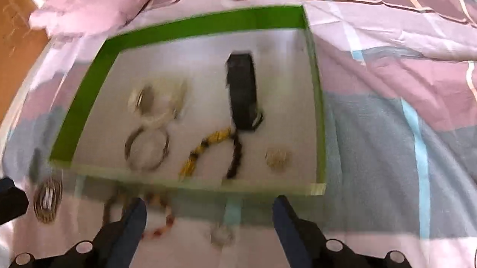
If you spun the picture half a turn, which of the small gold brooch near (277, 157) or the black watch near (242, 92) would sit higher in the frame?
The small gold brooch
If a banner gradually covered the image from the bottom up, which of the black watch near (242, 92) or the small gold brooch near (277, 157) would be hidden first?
The small gold brooch
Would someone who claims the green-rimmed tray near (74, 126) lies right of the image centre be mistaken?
Yes
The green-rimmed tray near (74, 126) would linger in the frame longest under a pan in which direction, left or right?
Left
